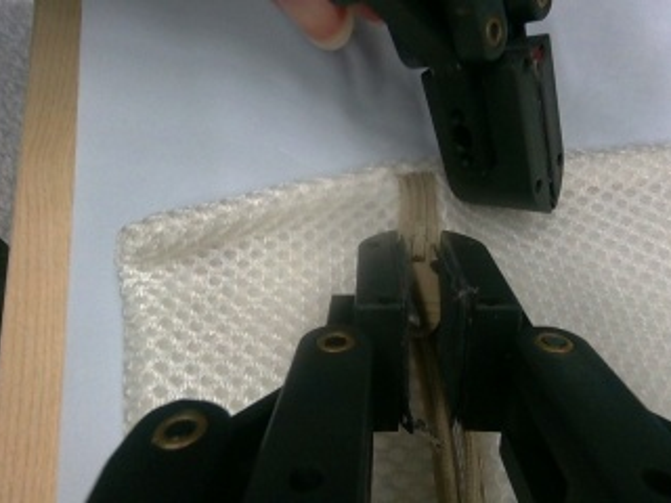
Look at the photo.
Q: So how far away from us is the pale blue mat @ (191,95) in this picture?
A: The depth is 139 mm.
Q: what depth is the spot at pixel (592,416) at
A: About 51 mm from the camera.
Q: Can you see whether the spot at pixel (286,141) or the spot at pixel (202,392) is farther from the camera?
A: The spot at pixel (286,141) is more distant.
Q: How much farther from the viewer is the spot at pixel (183,103) than the spot at pixel (424,476)?
A: Just about 52 mm.
Q: Give me the range from the camera to the spot at pixel (470,401).
A: Maybe 73 mm.
Q: What's the distance to the spot at pixel (53,256) from the camera position?
A: Estimated at 144 mm.
